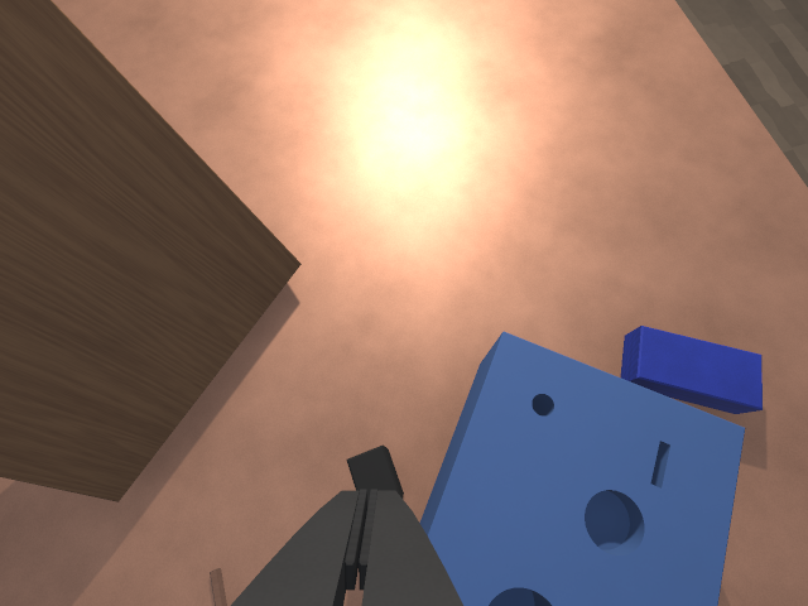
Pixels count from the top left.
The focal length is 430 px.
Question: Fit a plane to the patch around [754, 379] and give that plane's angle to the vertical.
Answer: roughly 89°

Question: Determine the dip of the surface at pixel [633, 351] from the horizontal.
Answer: roughly 89°

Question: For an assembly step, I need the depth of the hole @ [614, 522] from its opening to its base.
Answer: roughly 0.012 meters

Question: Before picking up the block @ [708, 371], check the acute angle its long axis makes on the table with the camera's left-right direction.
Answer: roughly 15°

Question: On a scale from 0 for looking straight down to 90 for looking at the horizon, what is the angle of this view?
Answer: roughly 21°

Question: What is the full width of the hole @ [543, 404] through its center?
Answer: roughly 0.009 meters

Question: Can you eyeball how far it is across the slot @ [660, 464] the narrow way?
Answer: roughly 0.004 meters

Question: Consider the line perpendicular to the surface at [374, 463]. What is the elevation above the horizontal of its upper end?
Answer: roughly 90°

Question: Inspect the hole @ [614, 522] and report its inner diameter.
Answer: roughly 0.022 meters

